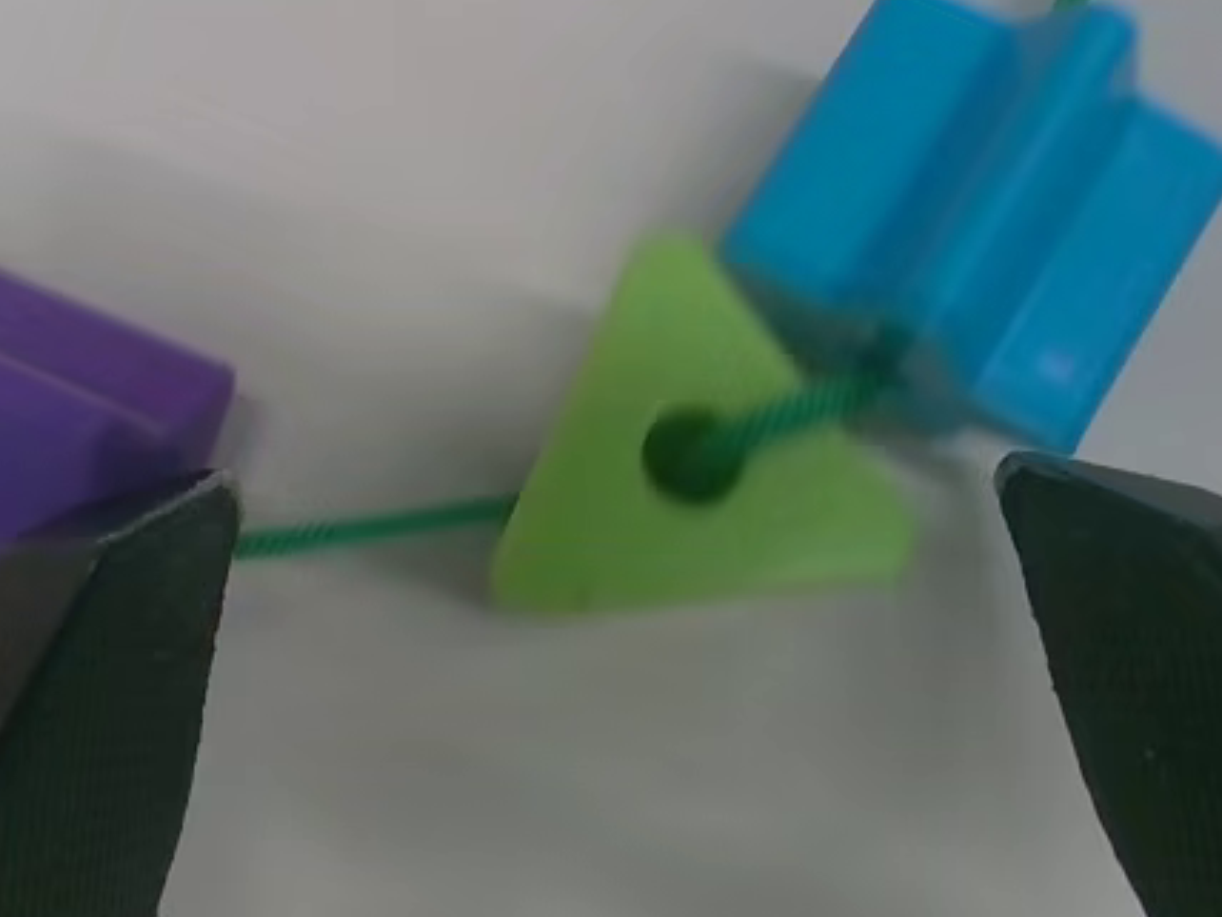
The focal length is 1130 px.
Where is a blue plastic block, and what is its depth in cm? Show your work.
Position in the image: (980, 215)
Edges: (888, 361), (1097, 6)
Span in pixels = sqrt((1097 - 888)**2 + (361 - 6)**2) = 412 px
True span ~ 3.3 cm
Distance = focal length * true span / span in pixels = 1130 * 3.3 / 412 = 9.1 cm
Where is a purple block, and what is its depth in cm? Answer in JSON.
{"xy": [1, 407], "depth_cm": 9.5}
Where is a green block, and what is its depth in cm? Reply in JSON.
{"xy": [598, 541], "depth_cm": 9.5}
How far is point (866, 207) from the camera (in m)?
0.096
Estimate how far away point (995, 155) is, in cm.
9.1
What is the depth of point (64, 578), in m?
0.071
